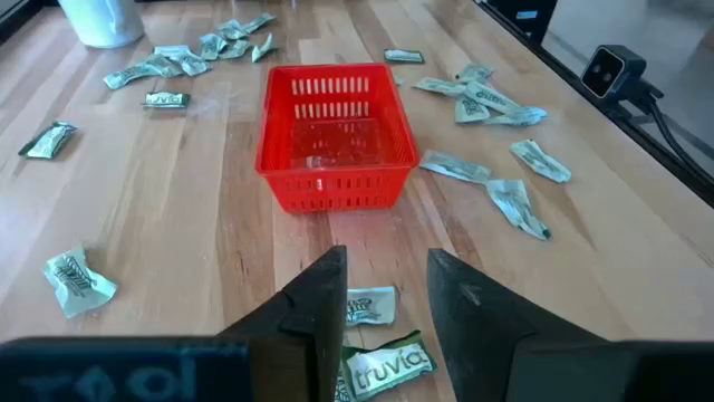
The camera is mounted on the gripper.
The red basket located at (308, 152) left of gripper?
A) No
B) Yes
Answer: B
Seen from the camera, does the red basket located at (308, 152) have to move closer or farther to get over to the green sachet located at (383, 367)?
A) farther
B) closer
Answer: B
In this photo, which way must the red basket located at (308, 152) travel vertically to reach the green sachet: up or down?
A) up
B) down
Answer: B
